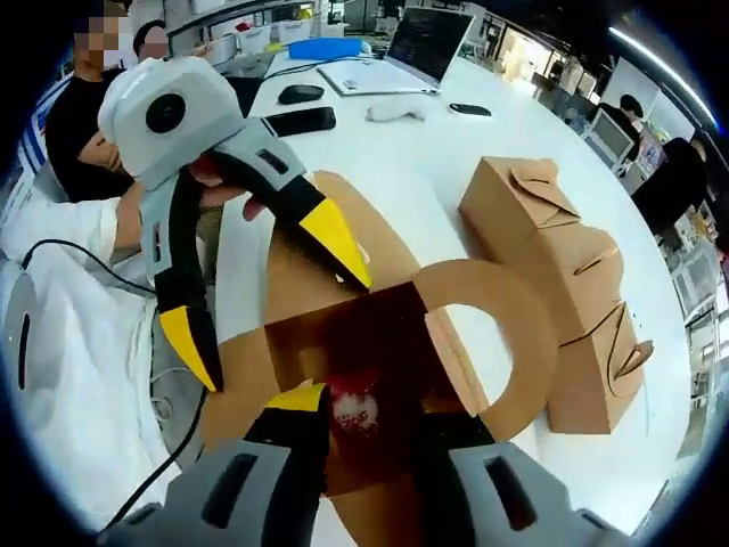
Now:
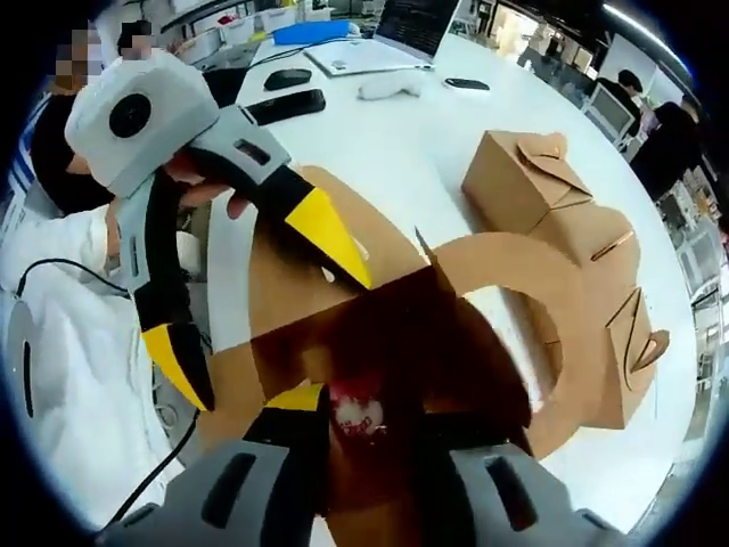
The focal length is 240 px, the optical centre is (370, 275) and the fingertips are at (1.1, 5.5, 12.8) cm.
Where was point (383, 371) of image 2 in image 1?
[380, 365]
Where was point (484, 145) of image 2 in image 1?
[480, 170]
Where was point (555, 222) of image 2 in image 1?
[541, 240]
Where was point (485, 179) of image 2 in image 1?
[479, 201]
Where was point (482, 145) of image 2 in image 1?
[478, 170]
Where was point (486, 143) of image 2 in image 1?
[482, 168]
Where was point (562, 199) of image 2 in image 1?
[549, 220]
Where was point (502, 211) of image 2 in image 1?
[494, 230]
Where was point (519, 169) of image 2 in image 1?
[511, 192]
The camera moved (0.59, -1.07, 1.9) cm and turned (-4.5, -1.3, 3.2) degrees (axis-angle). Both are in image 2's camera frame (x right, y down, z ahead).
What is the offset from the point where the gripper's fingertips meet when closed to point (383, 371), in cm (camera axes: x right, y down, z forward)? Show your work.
Match in image 1: (380, 365)
Lens distortion: small
Without the rotation = (380, 365) rotated by (4.5, 1.3, -3.2) degrees = (390, 343)
Disparity in y = 343 - 371 = -28 px
Pixels from centre = 343 - 275 = 68 px
Depth = (focal length * move down - pixels from centre * move ahead) / disparity = (240 * (-1.07) - 68 * 1.9) / (-28) = (-256.8 - 129.2) / (-28) = -386 / (-28) = 13.8 cm
Right of the camera: about 0.8 cm
Down from the camera: about 5.9 cm
Offset = (right, down, depth) - fingertips = (0.8, 5.9, 13.8) - (1.1, 5.5, 12.8) = (-0.3, 0.4, 1.0) cm
Between the fingers? maybe
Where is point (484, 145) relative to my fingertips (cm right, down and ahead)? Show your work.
Match in image 1: (480, 170)
Lens distortion: too large to triangulate
Depth: about 18.0 cm
Right of the camera: about 10.6 cm
Down from the camera: about -12.0 cm
Offset = (right, down, depth) - fingertips = (10.6, -12.0, 18.0) - (1.1, 5.5, 12.8) = (9.5, -17.5, 5.2) cm
Between the fingers? no
